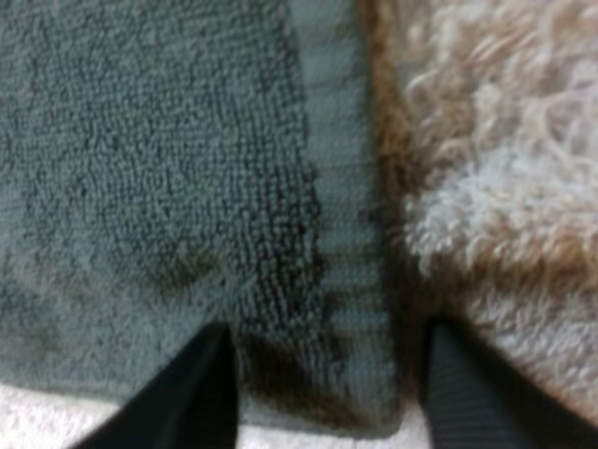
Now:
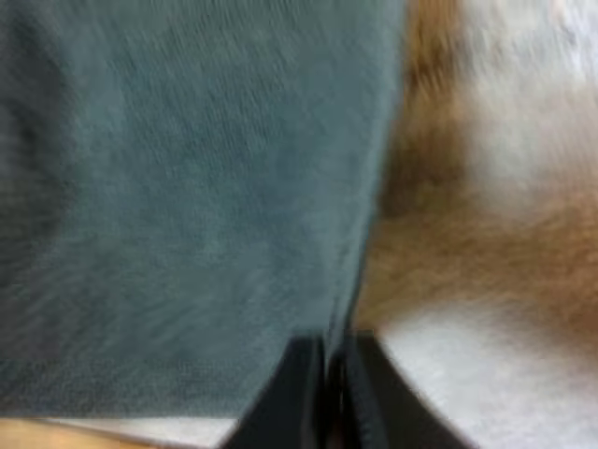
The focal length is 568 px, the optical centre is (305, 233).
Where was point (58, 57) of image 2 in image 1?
out of view
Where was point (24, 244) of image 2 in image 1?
out of view
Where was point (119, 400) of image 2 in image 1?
out of view
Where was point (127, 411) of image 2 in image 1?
out of view
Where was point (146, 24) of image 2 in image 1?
out of view
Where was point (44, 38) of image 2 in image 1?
out of view
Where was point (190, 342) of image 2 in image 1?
out of view
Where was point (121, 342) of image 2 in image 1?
out of view
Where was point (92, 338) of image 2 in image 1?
out of view
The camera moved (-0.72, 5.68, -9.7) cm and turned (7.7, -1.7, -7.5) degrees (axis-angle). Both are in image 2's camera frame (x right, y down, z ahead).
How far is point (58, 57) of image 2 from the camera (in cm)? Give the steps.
In image 1: out of view, so can't triangulate
Depth by eye ≈ 17.4 cm
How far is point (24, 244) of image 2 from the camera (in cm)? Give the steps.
In image 1: out of view, so can't triangulate
Depth by eye ≈ 19.0 cm
